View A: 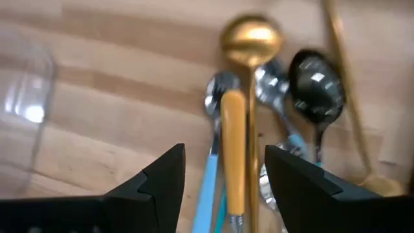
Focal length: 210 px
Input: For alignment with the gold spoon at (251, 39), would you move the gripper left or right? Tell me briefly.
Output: Right, judging by the image.
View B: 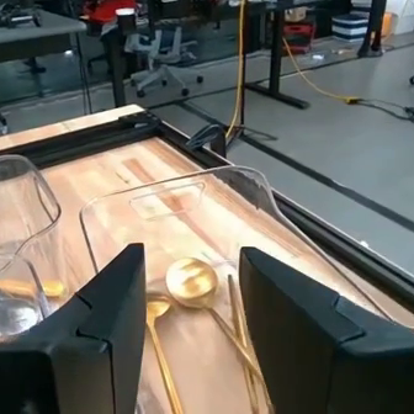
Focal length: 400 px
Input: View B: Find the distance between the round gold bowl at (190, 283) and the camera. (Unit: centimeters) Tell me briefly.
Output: I'd say 37.0 cm.
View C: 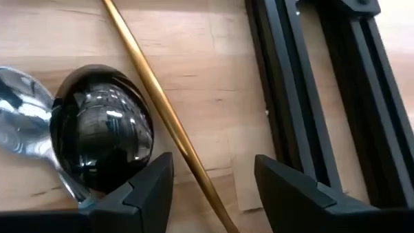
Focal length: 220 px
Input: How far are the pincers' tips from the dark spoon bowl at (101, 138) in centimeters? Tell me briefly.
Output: My estimate: 5.5 cm.
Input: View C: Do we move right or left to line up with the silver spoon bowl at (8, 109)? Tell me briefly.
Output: For the silver spoon bowl at (8, 109), it's left.
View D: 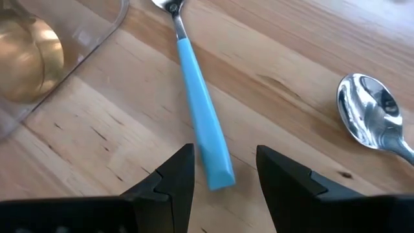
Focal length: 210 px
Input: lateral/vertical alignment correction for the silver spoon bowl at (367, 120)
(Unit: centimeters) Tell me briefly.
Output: Needs 7.0 cm right and 1.6 cm up to point at the silver spoon bowl at (367, 120).
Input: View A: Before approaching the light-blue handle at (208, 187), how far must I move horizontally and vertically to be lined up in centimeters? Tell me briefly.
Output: Roughly 1.3 cm left and 6.2 cm down.
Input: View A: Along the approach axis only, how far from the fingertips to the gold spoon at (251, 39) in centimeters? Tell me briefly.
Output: Around 8.4 cm forward.
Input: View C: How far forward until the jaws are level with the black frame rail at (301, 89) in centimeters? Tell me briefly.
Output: 2.1 cm forward.
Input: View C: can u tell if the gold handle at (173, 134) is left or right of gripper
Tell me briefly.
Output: Left, I think.
